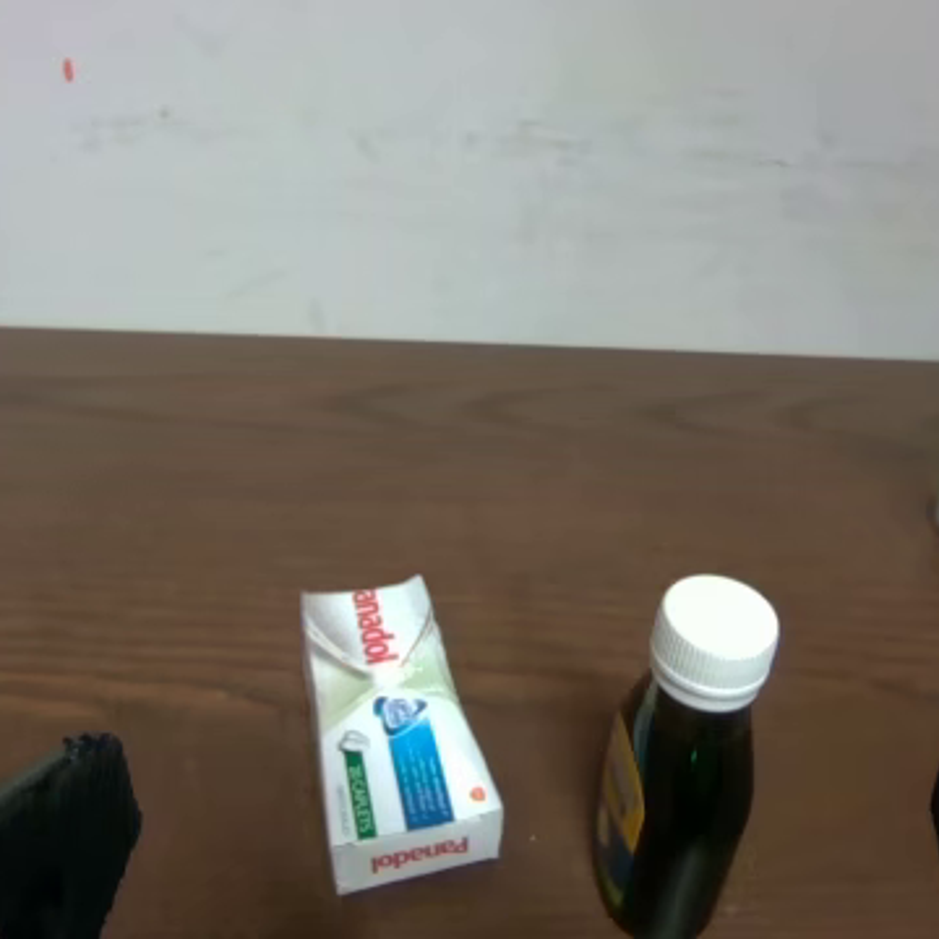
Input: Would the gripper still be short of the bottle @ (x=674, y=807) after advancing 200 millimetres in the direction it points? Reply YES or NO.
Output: NO.
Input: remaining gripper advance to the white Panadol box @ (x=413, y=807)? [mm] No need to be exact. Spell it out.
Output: One hundred eight millimetres.
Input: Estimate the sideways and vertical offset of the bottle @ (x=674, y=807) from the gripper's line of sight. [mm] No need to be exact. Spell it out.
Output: Forty-two millimetres to the right; one hundred four millimetres down.
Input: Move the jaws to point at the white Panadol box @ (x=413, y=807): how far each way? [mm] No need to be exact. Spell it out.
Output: Twenty-nine millimetres to the left; one hundred twenty-five millimetres down.
